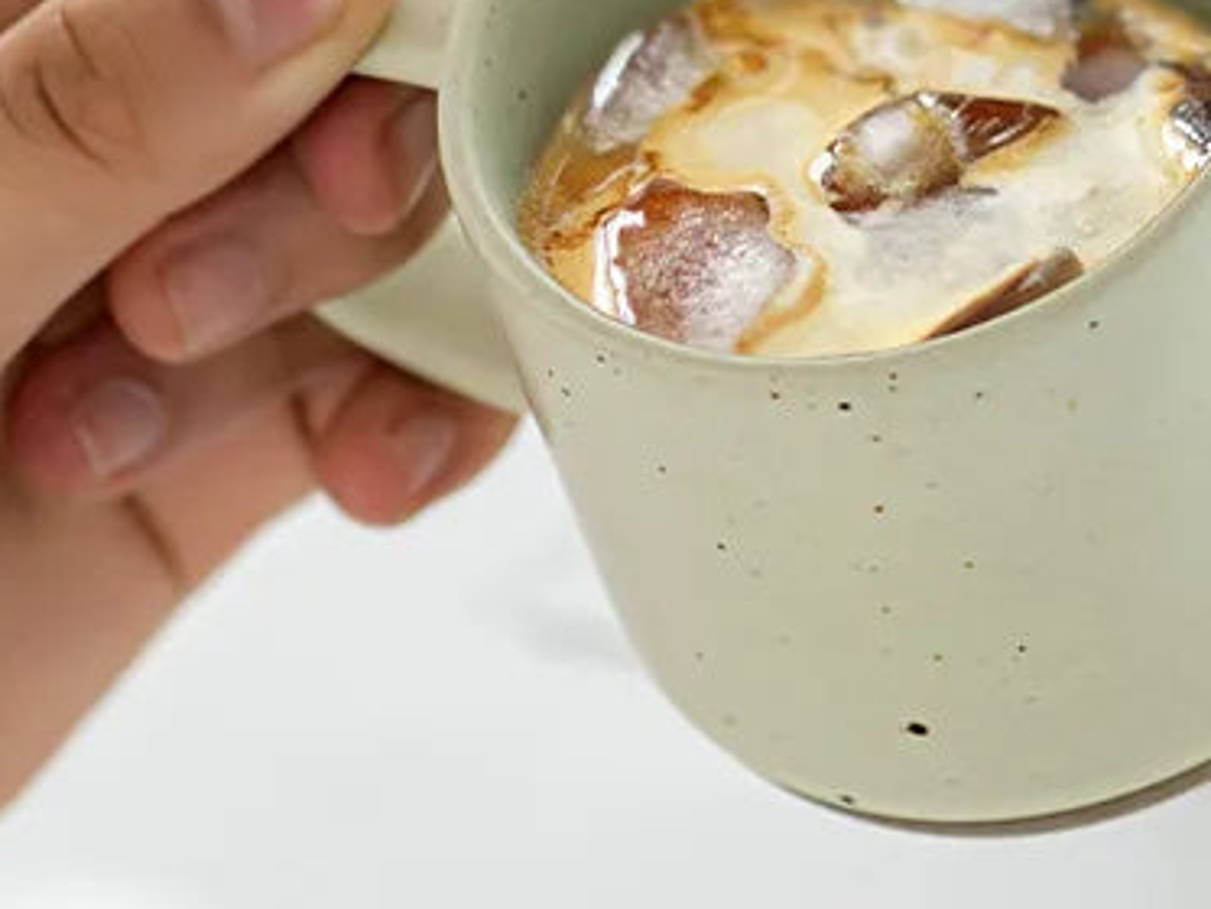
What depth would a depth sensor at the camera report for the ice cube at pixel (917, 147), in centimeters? 56.6 cm
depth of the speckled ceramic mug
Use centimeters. 53.6 cm
